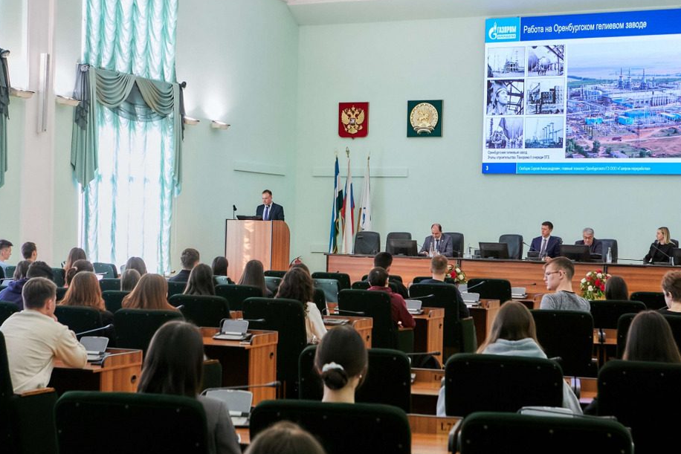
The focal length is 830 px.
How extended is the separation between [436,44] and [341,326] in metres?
12.8

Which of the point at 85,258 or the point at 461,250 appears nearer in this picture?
the point at 85,258

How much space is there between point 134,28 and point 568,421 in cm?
1136

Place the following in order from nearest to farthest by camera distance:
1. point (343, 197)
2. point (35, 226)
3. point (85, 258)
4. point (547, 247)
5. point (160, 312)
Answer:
1. point (160, 312)
2. point (85, 258)
3. point (35, 226)
4. point (547, 247)
5. point (343, 197)

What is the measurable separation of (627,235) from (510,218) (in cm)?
193

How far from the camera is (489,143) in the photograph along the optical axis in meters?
14.7

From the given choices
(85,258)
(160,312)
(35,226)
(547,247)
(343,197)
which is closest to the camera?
(160,312)

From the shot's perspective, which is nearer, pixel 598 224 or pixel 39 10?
pixel 39 10

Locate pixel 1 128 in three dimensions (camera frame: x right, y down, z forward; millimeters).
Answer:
(-4169, -1206, 10093)

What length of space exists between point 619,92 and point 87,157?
28.2 ft

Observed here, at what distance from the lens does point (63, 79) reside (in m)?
11.1

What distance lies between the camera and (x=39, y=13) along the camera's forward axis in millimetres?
10715

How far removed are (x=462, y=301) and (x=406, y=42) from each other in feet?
29.1

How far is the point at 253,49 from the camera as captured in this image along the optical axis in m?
14.9

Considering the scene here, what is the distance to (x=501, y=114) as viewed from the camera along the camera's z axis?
47.8 ft

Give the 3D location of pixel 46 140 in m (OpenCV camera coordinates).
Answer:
(-3.86, -1.14, 10.79)

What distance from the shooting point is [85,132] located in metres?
11.3

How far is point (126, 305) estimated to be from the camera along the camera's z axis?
537cm

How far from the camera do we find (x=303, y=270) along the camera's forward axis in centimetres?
595

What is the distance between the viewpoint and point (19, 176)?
413 inches

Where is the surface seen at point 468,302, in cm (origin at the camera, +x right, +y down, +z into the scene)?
(123, 73, 798)

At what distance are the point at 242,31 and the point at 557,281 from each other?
9887 millimetres

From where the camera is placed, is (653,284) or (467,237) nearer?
(653,284)
